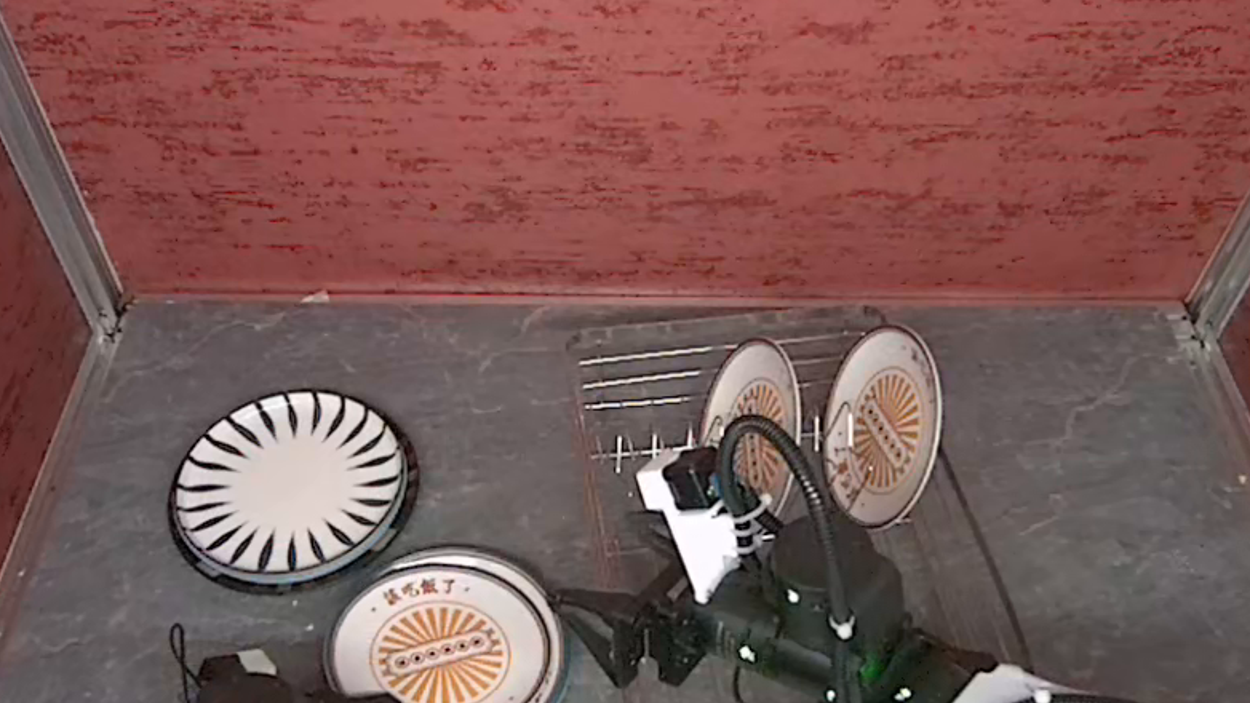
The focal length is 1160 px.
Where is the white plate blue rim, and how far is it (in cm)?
(884, 417), 103.1 cm
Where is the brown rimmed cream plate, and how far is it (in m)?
(278, 510), 1.039 m
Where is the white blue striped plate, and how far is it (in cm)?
(283, 488), 106.0 cm
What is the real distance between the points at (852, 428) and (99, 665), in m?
0.68
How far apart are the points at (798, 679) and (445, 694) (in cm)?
33.1
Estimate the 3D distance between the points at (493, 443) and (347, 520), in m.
0.17
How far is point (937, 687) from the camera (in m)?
0.65
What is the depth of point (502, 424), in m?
1.15
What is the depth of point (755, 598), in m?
0.72
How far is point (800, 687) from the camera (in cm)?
70.3
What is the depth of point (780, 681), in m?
0.71
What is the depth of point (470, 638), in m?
0.96
